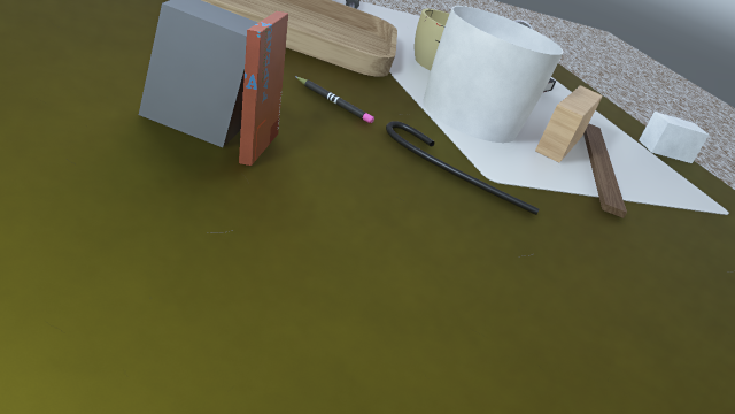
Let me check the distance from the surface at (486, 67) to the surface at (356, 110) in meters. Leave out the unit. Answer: 0.154
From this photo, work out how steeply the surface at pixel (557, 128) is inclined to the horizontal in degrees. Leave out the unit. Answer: 90
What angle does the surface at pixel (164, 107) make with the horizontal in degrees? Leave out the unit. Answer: 90
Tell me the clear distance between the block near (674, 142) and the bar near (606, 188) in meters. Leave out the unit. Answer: 0.082
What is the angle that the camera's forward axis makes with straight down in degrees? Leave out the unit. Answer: 64
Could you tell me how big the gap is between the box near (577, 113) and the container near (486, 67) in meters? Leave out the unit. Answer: 0.022
